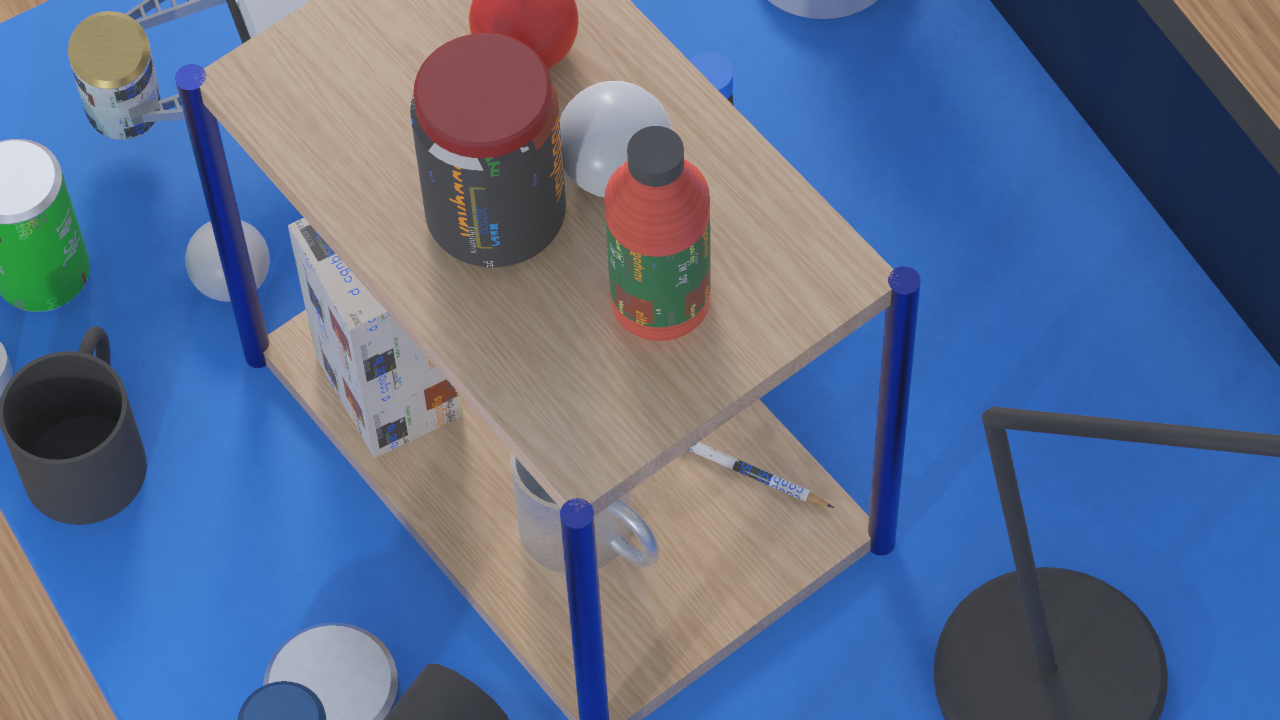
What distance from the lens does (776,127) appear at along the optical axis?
236.5 centimetres

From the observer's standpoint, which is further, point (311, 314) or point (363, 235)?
point (311, 314)

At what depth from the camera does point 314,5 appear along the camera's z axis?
6.619 feet

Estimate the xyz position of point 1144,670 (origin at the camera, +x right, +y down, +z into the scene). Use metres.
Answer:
(0.318, 0.196, 2.135)

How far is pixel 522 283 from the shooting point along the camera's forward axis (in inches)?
75.54

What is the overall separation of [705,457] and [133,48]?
46.0 cm

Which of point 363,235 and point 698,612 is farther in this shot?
point 698,612

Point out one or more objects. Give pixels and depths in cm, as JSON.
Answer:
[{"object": "jar", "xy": [488, 150], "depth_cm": 181.8}, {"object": "can", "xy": [113, 72], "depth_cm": 220.8}]

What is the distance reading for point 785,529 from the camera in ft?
7.18

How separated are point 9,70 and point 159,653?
47.6 cm

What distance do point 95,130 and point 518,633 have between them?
1.653 feet

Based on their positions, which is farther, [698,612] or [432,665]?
[698,612]

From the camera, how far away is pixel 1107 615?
7.068ft

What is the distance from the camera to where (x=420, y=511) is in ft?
7.23

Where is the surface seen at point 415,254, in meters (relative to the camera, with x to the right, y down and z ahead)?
(-0.128, -0.060, 1.930)

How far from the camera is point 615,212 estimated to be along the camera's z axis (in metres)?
1.81

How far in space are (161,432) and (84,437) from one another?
0.05 meters

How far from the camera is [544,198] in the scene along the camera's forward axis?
1.88 m
